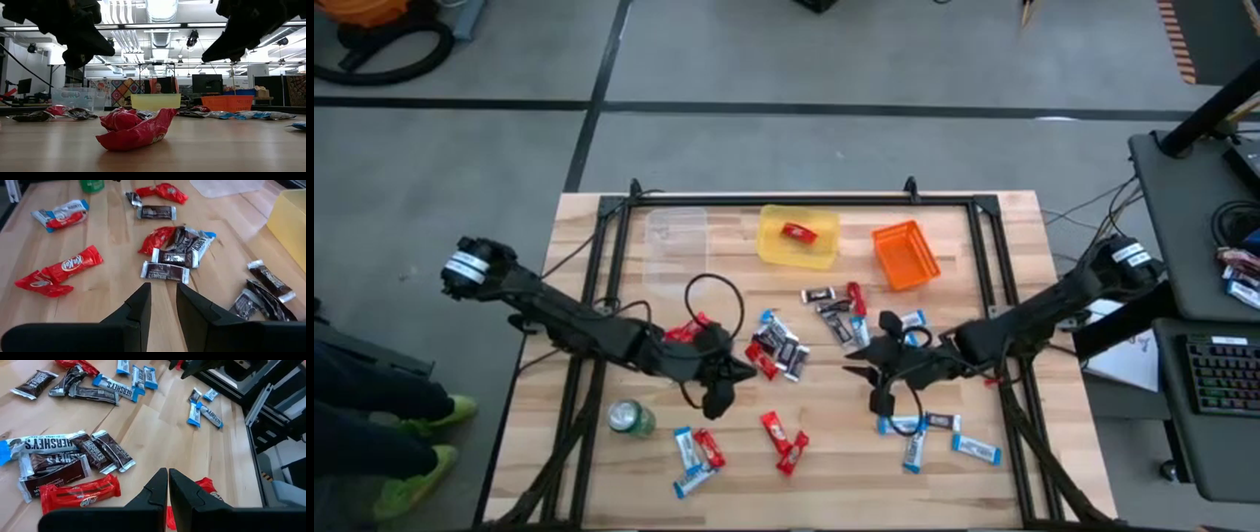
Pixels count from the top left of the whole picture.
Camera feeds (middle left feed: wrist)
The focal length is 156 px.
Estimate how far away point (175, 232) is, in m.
0.297
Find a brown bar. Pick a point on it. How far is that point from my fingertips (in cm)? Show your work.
Where the fingertips would meet: pixel (167, 291), depth ≈ 10.9 cm
Brown bar: pixel (165, 272), depth ≈ 24.9 cm
Forward = object depth − fingertip depth = 24.9 − 10.9 = 14.0 cm
Right of the fingertips ≈ 1.1 cm
Down from the fingertips ≈ -0.7 cm
Distance = √(forward² + right² + down²) = √(14.0² + 1.1² + (-0.7)²) = 14.1 cm
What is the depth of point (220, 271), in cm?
26.0
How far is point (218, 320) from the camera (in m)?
0.060
